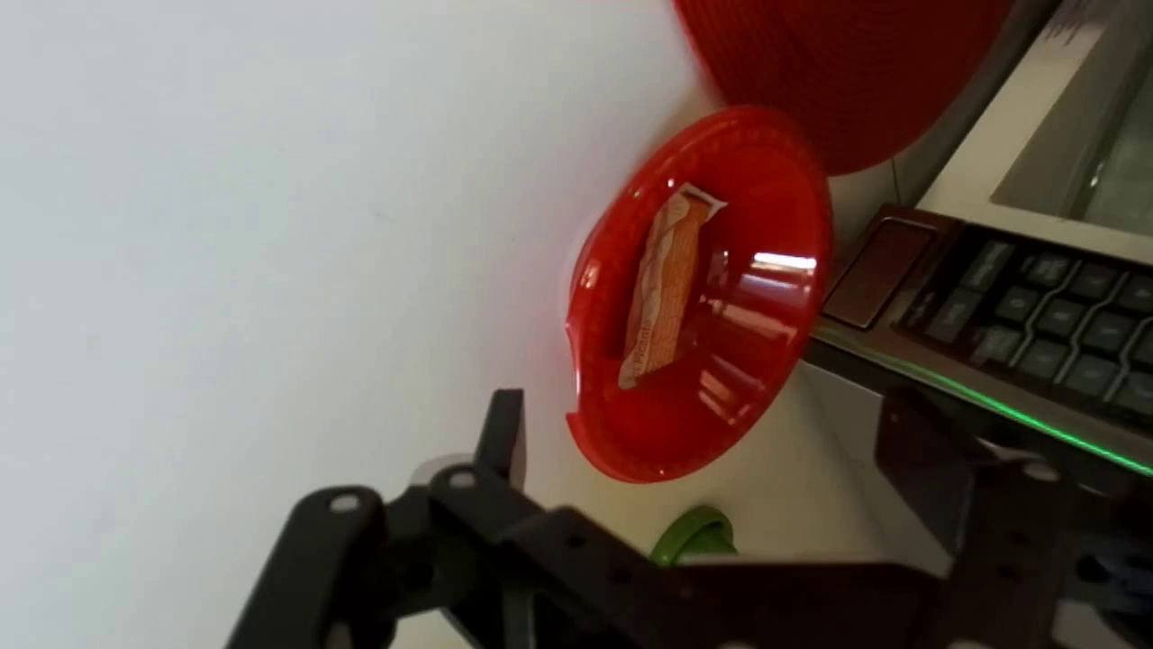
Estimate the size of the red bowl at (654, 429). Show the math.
Real size ≈ 14.5 cm
Edge pixels: (591, 463), (797, 129)
Size in the image = √((797 − 591)² + (463 − 129)²) = 392 px
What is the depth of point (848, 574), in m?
0.09
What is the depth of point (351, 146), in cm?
18.5
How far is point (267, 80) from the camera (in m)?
0.17
